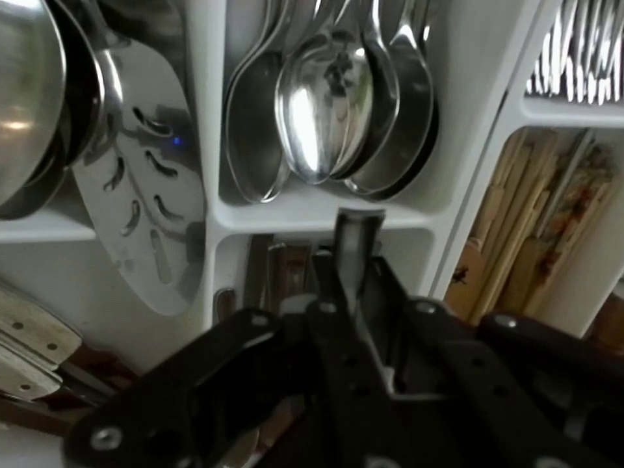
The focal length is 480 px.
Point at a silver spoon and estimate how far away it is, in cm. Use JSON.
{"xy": [324, 85], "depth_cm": 19.9}
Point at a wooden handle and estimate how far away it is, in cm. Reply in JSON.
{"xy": [0, 306], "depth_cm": 25.1}
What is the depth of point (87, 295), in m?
0.273
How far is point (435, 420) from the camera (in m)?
0.090
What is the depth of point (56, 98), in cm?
16.6
